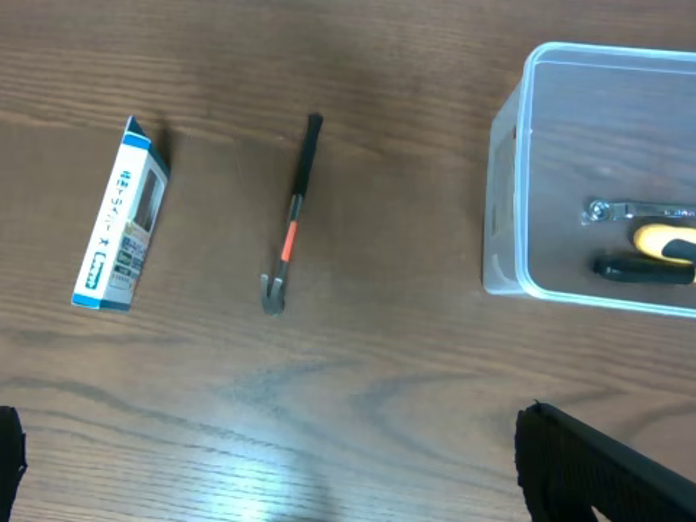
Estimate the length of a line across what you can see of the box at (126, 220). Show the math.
True span ≈ 13.0 cm
Edge pixels: (99, 307), (151, 143)
Span in the image = sqrt((151 - 99)^2 + (307 - 143)^2) = 172 px
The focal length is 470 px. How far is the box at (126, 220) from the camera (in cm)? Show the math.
Distance from the camera = focal length * true span / span in the image = 470 * 13.0 / 172 = 35.5 cm
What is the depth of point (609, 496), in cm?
6.8
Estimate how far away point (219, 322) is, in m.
0.408
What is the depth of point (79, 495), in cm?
39.0
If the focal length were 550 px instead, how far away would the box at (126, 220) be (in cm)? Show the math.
Distance from the camera = focal length * true span / span in the image = 550 * 13.0 / 172 = 41.6 cm
